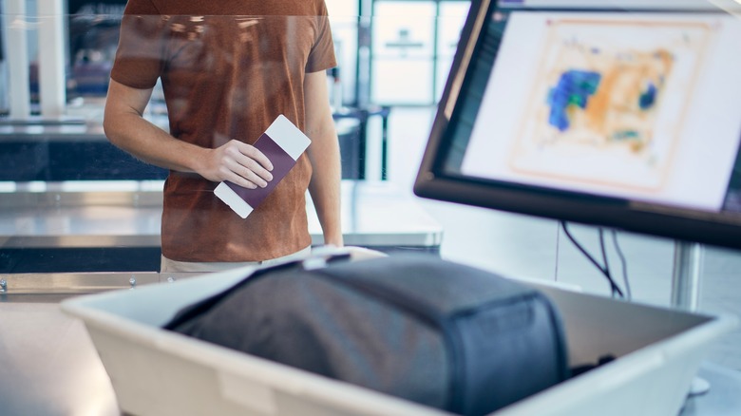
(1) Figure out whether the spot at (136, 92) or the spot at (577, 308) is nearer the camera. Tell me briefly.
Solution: Looks like the spot at (577, 308).
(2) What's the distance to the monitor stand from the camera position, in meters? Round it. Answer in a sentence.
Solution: It's 1.7 meters away.
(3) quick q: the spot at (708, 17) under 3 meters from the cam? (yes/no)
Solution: yes
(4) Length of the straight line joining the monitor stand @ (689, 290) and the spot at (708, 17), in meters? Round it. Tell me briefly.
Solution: Estimated: 0.4 meters.
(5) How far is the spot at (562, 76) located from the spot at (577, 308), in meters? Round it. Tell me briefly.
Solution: Looks like 0.3 meters.
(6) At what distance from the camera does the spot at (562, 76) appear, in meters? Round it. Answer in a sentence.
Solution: It's about 1.5 meters away.
